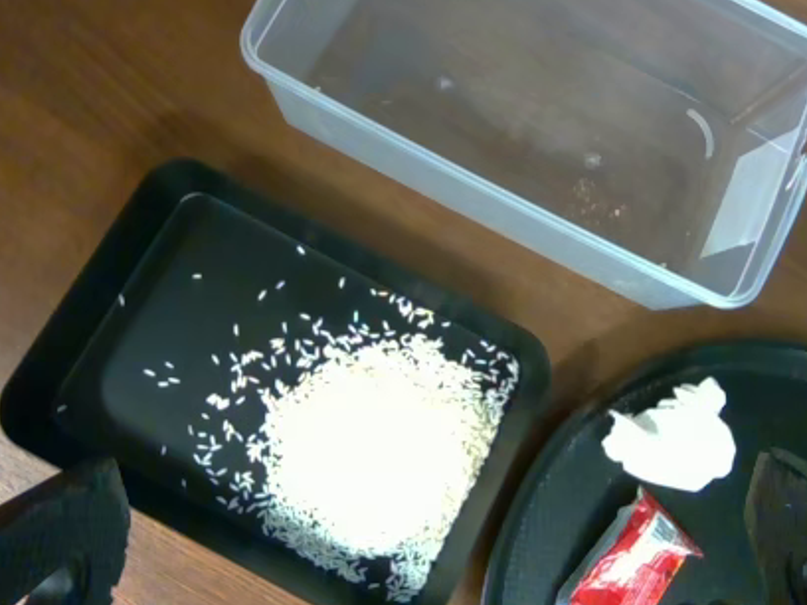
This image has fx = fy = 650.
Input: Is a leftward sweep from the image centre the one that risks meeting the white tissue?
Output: No
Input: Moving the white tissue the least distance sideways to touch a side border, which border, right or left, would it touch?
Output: Right
